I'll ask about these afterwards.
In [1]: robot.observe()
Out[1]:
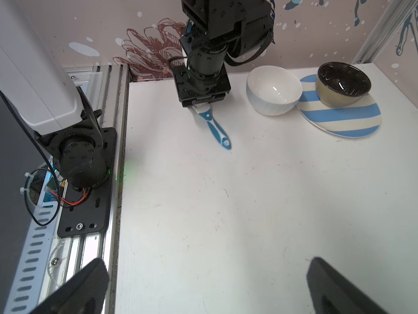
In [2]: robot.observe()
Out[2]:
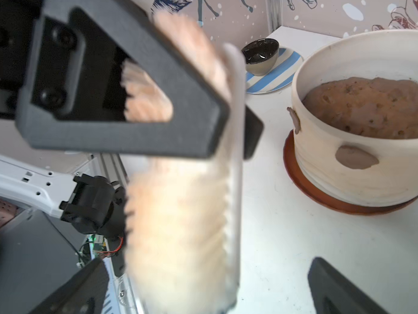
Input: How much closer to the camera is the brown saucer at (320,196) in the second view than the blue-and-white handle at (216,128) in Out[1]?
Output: 10.2 centimetres
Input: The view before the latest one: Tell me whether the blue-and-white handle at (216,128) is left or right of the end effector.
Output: right
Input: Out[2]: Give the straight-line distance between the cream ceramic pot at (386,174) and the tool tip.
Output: 24.7 centimetres
